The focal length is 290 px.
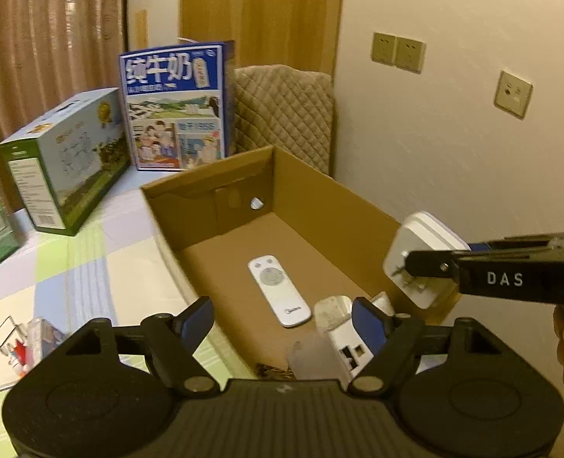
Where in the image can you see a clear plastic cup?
[311,357]

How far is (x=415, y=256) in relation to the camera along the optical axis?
19.1 cm

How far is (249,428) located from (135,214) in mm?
529

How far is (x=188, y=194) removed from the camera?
0.38m

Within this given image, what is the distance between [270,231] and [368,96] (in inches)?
22.87

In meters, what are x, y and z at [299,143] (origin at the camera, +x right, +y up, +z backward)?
(0.049, 0.252, -0.821)

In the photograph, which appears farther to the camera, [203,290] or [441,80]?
[441,80]

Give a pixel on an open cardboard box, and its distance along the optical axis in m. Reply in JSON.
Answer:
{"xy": [322, 194], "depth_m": 0.384}

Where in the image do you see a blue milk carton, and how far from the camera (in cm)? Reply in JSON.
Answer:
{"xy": [176, 105], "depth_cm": 51.3}

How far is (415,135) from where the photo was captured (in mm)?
711

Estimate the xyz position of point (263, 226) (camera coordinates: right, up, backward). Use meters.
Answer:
(-0.030, 0.004, -0.482)

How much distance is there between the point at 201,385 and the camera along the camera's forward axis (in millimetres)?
59

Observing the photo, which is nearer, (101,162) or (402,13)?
(101,162)

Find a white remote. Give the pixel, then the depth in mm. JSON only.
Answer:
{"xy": [278, 291], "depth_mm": 365}

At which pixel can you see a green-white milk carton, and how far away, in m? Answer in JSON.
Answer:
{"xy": [63, 159], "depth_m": 0.384}

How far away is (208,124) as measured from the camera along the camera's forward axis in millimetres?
540

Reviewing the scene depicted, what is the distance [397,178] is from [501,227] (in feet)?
1.15

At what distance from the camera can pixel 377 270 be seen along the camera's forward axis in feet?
1.15

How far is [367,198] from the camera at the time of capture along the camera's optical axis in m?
0.95

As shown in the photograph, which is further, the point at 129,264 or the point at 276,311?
the point at 129,264

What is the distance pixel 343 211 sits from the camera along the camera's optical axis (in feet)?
1.19

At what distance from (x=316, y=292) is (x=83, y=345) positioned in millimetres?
338
